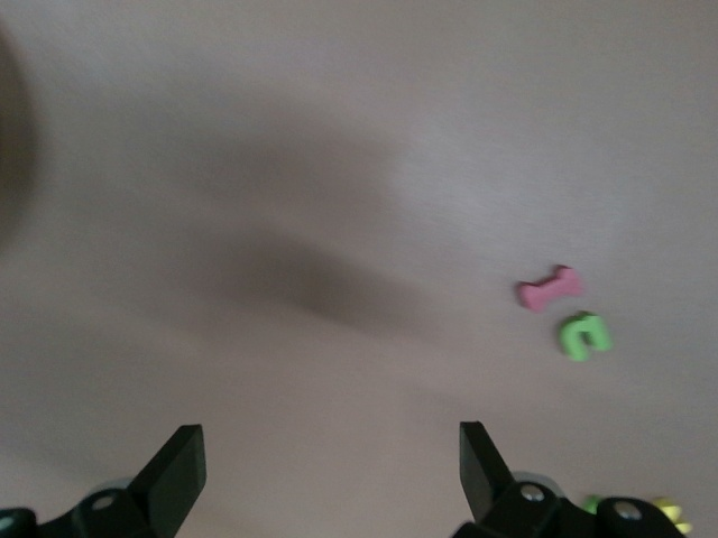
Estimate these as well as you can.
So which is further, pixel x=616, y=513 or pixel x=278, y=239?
pixel x=278, y=239
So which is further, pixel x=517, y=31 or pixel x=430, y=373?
pixel x=430, y=373
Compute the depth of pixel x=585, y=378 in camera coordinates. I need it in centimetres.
26.8
